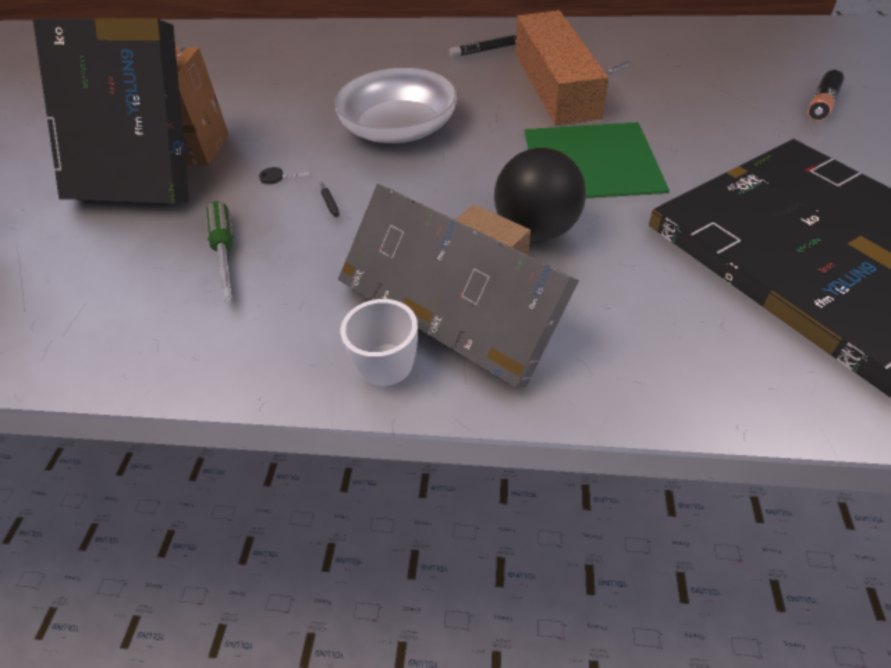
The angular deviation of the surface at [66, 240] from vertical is 90°.
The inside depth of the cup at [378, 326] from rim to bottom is 1.3 inches.
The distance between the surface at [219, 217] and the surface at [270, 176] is 3.1 inches.
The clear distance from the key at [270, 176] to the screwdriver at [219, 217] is 1.9 inches.
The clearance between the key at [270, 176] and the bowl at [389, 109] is 2.1 inches.
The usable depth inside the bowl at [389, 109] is 1.0 inches.
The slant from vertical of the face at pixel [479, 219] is 90°.
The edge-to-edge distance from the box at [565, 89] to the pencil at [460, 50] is 0.8 inches.
